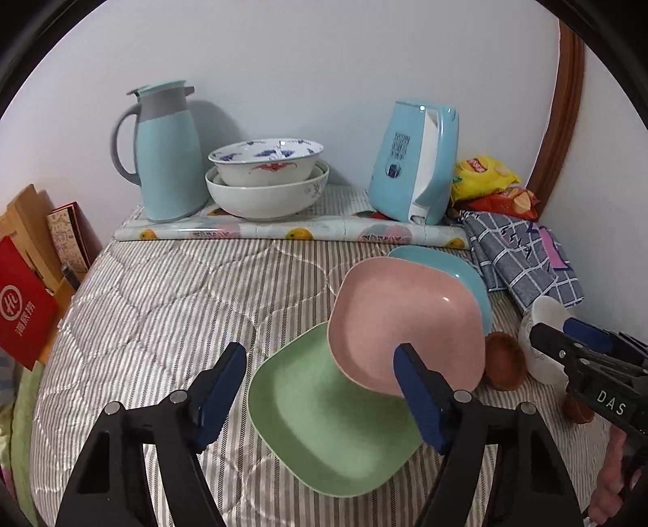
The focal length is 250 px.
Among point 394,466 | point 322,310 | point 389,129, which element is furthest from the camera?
point 389,129

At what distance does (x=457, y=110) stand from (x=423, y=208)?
0.272 metres

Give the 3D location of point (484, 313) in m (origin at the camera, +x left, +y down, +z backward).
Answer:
(-0.200, 0.038, -0.253)

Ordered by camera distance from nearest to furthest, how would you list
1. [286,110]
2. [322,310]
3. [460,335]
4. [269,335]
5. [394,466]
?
1. [394,466]
2. [460,335]
3. [269,335]
4. [322,310]
5. [286,110]

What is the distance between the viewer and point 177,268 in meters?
0.302

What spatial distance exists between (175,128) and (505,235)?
1.799ft

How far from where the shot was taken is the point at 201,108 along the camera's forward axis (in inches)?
13.59

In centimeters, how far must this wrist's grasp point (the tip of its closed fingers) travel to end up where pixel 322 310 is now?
14.5

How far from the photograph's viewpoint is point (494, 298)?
0.304 metres

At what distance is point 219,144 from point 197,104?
9.9cm

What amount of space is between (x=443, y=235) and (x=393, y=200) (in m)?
0.097

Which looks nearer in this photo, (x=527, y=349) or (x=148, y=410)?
(x=148, y=410)

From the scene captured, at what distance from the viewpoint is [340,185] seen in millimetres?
492

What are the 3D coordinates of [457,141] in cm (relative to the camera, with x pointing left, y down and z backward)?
(-17.7, -18.0, -24.6)

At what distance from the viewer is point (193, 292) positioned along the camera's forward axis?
0.279m

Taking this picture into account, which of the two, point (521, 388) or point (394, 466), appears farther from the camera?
point (521, 388)

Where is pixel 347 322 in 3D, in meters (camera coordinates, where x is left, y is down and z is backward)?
(-0.025, 0.037, -0.220)

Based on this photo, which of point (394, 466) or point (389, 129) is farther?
point (389, 129)

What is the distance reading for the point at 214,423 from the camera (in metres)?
0.070

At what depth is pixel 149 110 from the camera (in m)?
0.239

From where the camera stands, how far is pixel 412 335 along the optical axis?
21.9 cm

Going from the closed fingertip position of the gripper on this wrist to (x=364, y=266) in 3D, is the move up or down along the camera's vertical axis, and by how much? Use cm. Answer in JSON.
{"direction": "up", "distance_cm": 5.0}

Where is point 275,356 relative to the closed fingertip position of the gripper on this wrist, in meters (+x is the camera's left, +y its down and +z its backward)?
(0.038, 0.028, -0.072)

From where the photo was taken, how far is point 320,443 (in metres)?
0.178

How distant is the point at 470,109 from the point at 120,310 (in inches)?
28.10

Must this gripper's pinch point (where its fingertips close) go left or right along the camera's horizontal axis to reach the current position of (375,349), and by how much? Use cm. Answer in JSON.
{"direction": "right", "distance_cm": 4.9}
